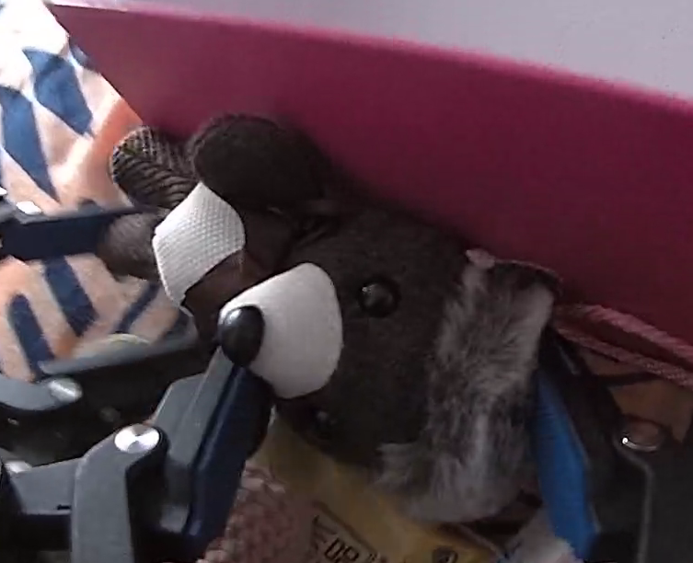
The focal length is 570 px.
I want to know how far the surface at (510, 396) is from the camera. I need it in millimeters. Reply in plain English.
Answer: From the lens, the surface at (510, 396) is about 99 millimetres away.
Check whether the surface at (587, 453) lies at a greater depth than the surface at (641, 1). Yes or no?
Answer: no
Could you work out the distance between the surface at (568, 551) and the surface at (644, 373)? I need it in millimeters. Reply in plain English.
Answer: distance from the surface at (568, 551) to the surface at (644, 373) is roughly 66 millimetres
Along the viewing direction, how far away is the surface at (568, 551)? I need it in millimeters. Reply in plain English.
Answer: The distance from the camera to the surface at (568, 551) is 94 millimetres.
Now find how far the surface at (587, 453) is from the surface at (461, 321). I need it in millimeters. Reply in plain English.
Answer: The real-world distance between the surface at (461, 321) and the surface at (587, 453) is approximately 39 millimetres.
